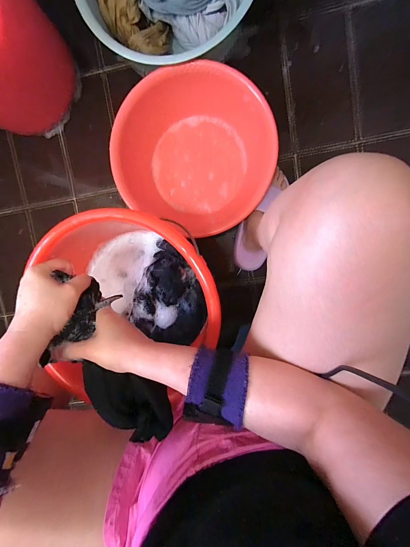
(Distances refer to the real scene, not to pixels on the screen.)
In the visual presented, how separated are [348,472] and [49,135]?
896 millimetres

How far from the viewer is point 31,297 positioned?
0.302 m

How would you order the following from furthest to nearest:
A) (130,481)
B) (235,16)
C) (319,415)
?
1. (235,16)
2. (130,481)
3. (319,415)

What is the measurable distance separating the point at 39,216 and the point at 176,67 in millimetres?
520

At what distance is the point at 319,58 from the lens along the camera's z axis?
62.1cm

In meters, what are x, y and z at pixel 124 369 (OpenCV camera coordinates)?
(-0.098, 0.116, 0.314)

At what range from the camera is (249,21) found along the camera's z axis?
2.006ft

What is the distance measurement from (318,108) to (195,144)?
1.032ft

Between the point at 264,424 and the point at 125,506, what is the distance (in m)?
0.268

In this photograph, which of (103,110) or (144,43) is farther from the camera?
(103,110)

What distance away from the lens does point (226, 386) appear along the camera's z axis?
0.288 meters

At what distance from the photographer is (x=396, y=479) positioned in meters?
0.182

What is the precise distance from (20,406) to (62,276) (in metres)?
0.148

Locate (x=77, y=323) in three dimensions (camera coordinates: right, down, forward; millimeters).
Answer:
(-164, 64, 331)

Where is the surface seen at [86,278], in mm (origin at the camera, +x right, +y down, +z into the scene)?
(-159, 7, 348)

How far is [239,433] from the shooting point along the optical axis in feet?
1.101

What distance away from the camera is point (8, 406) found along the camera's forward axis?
257 millimetres

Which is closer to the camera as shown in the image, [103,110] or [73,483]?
[73,483]

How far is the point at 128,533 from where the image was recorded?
0.366 meters

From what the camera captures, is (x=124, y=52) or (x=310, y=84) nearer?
(x=124, y=52)

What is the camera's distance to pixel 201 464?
1.035 feet

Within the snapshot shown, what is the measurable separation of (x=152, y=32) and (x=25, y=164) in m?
0.483

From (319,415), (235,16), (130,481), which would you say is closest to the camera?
(319,415)
